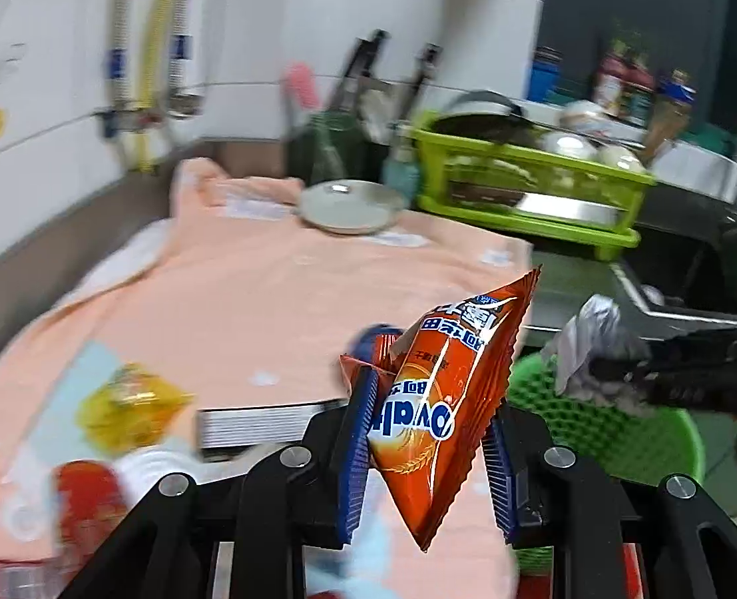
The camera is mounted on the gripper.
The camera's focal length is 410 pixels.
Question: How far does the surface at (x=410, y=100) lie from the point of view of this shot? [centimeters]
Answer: 83.0 cm.

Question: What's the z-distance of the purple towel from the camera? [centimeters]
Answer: I can't spot any purple towel.

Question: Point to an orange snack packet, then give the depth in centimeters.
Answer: (x=445, y=410), 10.2 cm

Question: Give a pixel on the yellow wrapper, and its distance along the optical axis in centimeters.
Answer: (x=122, y=407), 27.4 cm

